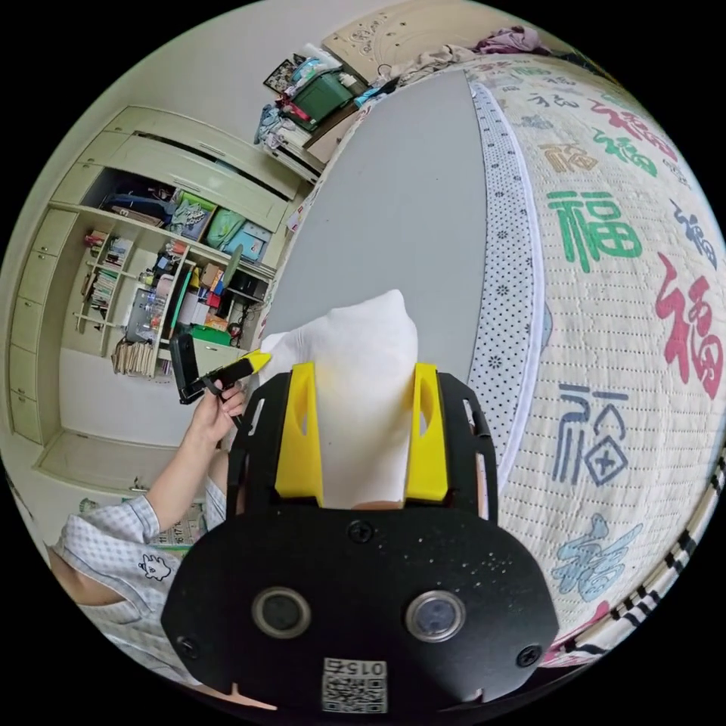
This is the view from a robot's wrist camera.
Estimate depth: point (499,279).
21.2cm
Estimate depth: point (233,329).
221.4cm
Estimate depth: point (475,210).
23.6cm
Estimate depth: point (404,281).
29.6cm
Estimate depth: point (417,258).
28.8cm
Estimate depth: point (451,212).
26.0cm
